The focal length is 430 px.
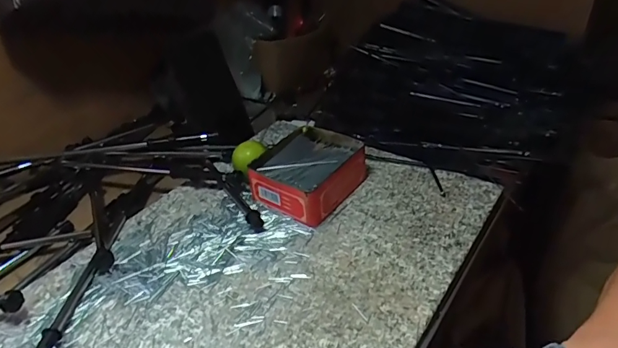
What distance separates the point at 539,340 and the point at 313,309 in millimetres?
687

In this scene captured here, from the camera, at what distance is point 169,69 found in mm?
649

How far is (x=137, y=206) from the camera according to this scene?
0.573 metres

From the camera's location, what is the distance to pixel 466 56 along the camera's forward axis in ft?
2.138

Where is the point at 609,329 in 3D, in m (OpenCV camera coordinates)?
(0.173, 0.089, 0.249)

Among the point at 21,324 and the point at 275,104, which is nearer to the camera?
the point at 21,324

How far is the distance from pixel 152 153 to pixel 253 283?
0.970ft

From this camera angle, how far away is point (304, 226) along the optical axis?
0.482m

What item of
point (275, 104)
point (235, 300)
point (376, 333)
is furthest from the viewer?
point (275, 104)

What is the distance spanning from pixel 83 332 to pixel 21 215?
23.9 cm

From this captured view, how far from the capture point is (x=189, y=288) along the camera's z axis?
423mm

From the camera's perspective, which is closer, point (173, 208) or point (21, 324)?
point (21, 324)

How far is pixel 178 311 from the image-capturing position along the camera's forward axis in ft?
1.319

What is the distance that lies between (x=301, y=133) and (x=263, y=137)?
11.3 cm

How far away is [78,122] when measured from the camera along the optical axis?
2.292ft

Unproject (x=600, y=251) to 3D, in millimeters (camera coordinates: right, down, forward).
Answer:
(498, 132, 739)

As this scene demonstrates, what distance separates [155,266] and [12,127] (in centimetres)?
36.0

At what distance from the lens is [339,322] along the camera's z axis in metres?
0.378

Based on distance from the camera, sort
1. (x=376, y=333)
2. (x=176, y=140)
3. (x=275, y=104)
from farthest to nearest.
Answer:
(x=275, y=104)
(x=176, y=140)
(x=376, y=333)

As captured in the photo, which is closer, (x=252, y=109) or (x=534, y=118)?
(x=534, y=118)

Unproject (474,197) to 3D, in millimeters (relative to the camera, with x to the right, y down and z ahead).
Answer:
(193, 27, 504)

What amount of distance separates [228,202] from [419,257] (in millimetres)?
238

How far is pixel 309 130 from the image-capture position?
57.8cm
